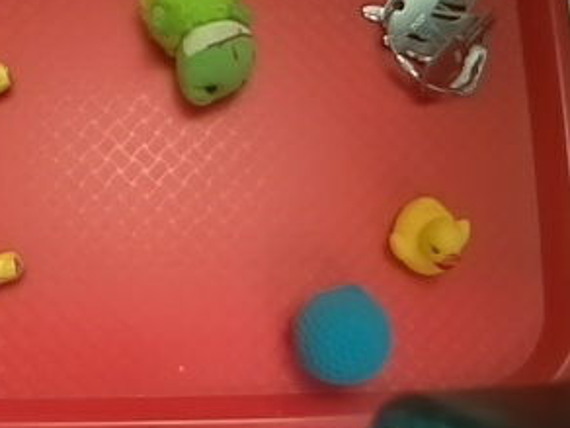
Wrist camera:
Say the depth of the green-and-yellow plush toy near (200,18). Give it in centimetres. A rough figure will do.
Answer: 28 centimetres, roughly.
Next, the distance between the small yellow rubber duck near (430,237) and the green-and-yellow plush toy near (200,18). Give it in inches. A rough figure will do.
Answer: It's about 5 inches.
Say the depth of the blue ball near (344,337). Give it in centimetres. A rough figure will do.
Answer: The camera is 28 centimetres from the blue ball near (344,337).
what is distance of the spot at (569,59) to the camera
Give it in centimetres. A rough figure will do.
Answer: About 34 centimetres.
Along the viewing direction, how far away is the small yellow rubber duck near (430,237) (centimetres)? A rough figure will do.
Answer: Close to 30 centimetres.
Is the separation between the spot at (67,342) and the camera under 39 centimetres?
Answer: Yes.
